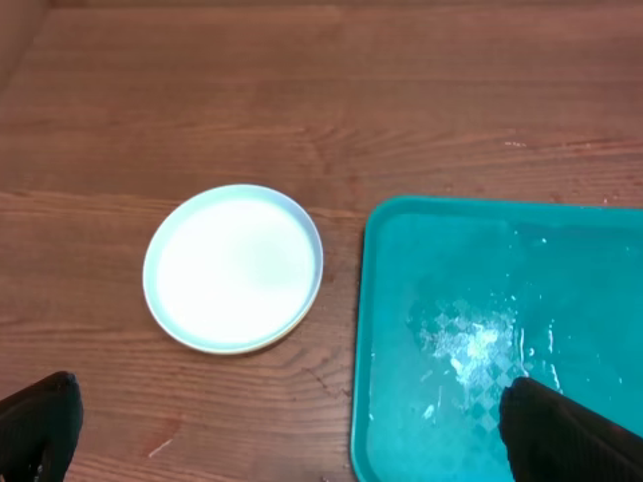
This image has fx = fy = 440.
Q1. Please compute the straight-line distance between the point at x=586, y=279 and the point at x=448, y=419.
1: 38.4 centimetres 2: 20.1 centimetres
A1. 2

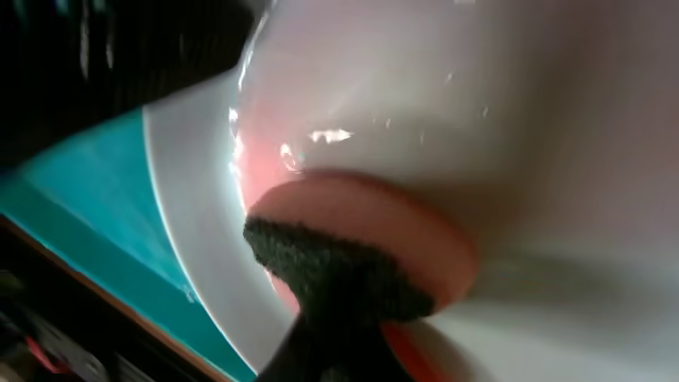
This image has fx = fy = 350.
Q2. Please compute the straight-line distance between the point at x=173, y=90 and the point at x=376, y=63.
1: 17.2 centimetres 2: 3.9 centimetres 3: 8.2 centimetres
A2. 2

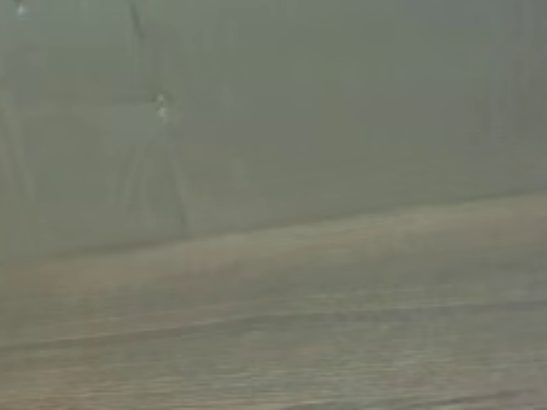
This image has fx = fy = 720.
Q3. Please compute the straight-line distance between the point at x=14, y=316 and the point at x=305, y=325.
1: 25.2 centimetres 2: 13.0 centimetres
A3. 1

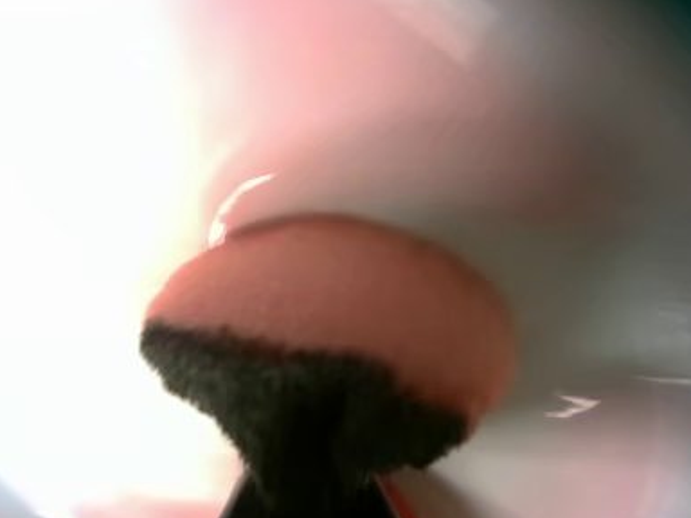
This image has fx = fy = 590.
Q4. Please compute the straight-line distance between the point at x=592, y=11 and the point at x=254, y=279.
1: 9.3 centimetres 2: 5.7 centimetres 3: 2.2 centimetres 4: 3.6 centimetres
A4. 2

